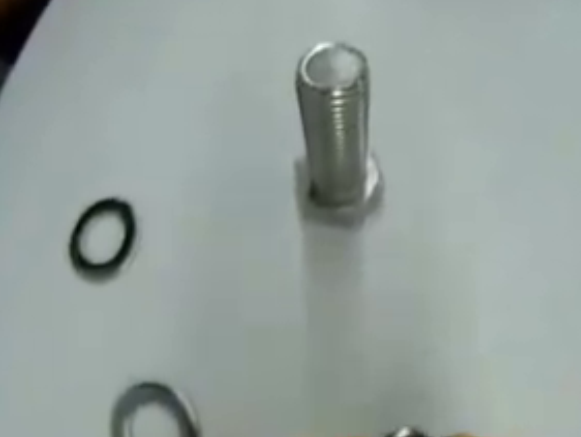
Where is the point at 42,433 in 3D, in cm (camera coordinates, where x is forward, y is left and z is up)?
(14.4, 10.8, -8.3)

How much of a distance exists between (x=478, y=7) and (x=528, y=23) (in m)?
0.03

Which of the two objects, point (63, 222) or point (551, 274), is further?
point (63, 222)

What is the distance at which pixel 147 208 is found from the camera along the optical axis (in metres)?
0.18

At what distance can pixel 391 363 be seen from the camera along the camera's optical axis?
0.14m

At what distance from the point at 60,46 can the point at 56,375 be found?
20.1cm

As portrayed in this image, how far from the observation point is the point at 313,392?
0.448 feet

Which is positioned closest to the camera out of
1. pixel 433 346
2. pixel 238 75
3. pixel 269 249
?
pixel 433 346

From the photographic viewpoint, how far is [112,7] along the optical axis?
250mm

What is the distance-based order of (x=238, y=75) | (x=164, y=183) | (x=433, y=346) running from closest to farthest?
(x=433, y=346) → (x=164, y=183) → (x=238, y=75)

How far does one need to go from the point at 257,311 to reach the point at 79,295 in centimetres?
7.8

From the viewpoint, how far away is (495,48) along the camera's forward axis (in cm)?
18.9

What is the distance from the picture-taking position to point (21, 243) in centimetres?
18.3

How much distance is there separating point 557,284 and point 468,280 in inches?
1.37

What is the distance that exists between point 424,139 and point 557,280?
0.253ft

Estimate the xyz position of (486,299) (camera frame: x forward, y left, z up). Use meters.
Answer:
(0.140, -0.068, -0.028)

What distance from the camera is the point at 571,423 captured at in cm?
11.5

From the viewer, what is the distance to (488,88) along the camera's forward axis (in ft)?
0.59

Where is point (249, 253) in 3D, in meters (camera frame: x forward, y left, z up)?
(0.161, 0.015, -0.013)

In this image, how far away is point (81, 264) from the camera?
0.559ft

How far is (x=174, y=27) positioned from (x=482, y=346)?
221 millimetres

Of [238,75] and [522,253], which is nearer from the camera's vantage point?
[522,253]

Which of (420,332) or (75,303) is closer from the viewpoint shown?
(420,332)
